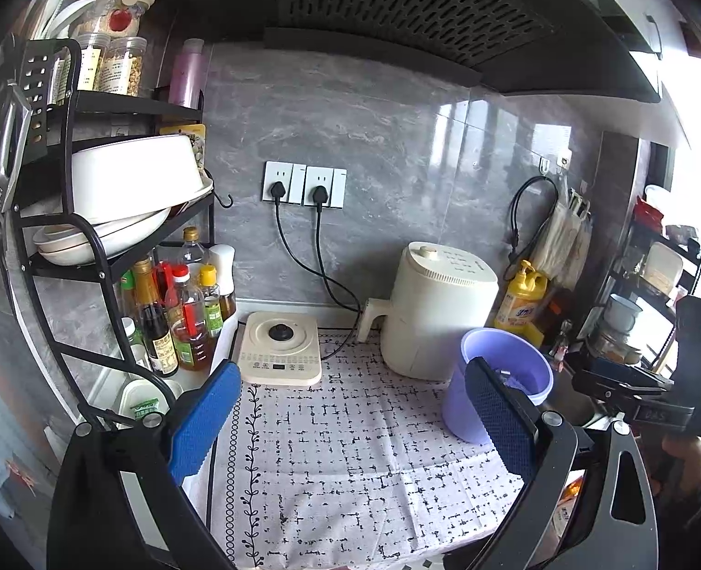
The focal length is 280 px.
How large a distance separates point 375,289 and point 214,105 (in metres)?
0.590

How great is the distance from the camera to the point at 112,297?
0.205 metres

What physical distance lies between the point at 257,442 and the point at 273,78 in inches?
27.11

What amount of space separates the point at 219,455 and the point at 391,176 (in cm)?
64.8

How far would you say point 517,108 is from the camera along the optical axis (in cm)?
54.3

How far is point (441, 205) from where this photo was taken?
652 millimetres

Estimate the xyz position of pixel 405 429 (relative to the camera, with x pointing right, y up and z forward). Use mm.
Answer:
(102, -270, 474)

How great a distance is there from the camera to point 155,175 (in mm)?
221

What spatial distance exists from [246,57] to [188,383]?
0.679 metres

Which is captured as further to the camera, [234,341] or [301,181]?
[234,341]

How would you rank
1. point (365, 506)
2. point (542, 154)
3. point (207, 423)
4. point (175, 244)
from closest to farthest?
point (207, 423), point (365, 506), point (175, 244), point (542, 154)

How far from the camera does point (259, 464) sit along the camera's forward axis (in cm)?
36.5

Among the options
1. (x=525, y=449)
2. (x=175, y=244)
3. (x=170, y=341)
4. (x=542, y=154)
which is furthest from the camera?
(x=542, y=154)

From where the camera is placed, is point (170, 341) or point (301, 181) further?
point (301, 181)

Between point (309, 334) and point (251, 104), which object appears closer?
point (251, 104)

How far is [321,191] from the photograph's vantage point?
0.574 meters

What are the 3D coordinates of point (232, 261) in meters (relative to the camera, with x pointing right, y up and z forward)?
(-0.259, 0.050, 0.582)

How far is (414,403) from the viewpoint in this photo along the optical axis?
1.756ft

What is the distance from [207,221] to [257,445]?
467 mm

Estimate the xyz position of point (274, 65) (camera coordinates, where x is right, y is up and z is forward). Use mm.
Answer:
(-157, 451, 440)

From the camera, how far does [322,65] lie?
457 millimetres

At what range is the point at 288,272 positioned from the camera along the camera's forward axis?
0.671 meters

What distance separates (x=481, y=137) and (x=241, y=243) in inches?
24.98
